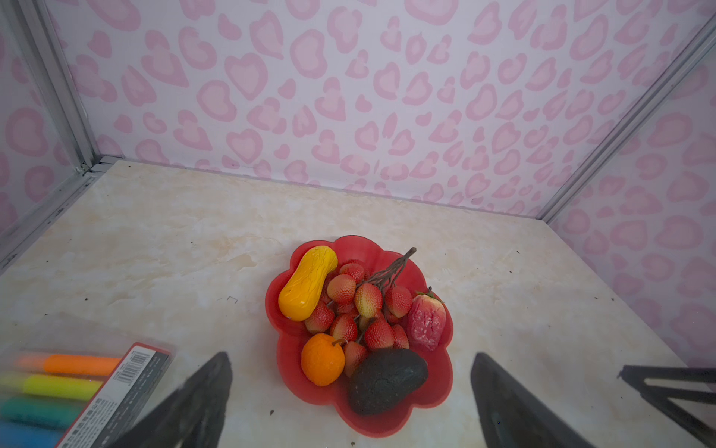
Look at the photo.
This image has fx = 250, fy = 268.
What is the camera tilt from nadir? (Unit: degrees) ~52°.
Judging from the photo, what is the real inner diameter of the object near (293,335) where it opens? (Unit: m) ~0.235 m.
